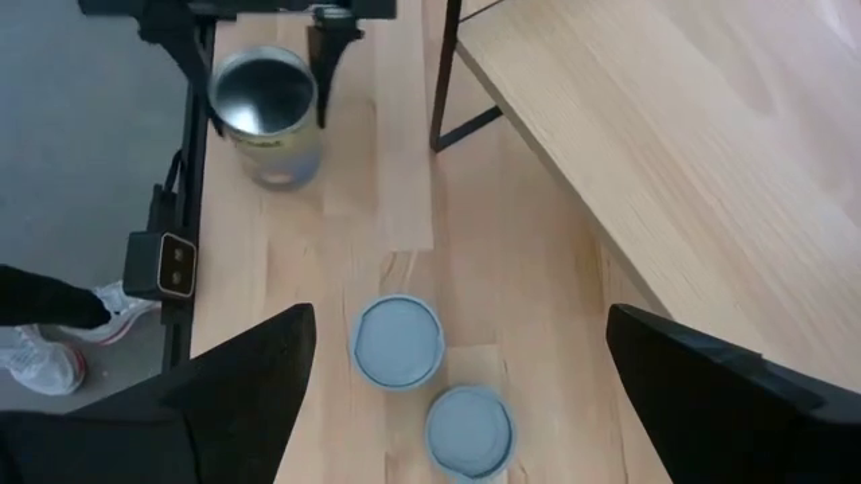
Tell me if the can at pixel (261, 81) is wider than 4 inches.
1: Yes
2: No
2: No
